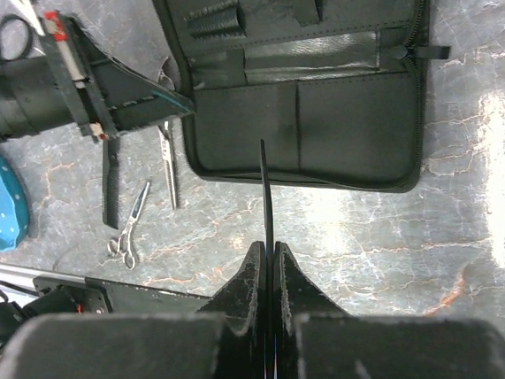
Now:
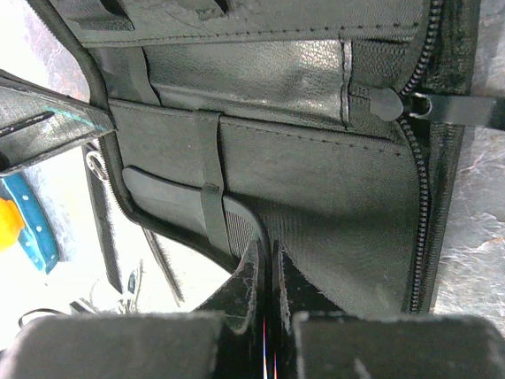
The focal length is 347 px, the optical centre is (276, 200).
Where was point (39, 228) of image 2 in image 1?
[17, 196]
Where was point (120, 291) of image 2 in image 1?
[115, 227]
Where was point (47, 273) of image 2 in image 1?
[16, 244]
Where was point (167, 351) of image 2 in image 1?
on the gripper
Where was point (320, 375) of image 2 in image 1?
on the gripper
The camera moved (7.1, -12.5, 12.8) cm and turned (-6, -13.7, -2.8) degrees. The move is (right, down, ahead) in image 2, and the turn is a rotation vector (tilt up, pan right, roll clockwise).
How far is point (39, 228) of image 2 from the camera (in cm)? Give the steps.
In image 1: (17, 196)
Lens distortion: small
Without the rotation = (17, 196) rotated by (6, 13.7, 2.8) degrees = (128, 153)
Parallax in x = 128 - 39 = 89 px
Pixels from centre = 128 - 276 = -148 px
Depth = (focal length * move right - pixels from centre * move ahead) / parallax = (347 * 7.1 - (-148) * 12.8) / 89 = (2463.7 - (-1894.4)) / 89 = 4358.1 / 89 = 49.0 cm
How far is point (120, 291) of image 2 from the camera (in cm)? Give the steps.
In image 1: (115, 227)
Lens distortion: small
Without the rotation = (115, 227) rotated by (6, 13.7, 2.8) degrees = (207, 184)
Parallax in y = 184 - 291 = -107 px
Pixels from centre = 184 - 200 = -16 px
Depth = (focal length * move down - pixels from centre * move ahead) / parallax = (347 * (-12.5) - (-16) * 12.8) / (-107) = (-4337.5 - (-204.8)) / (-107) = -4132.7 / (-107) = 38.6 cm
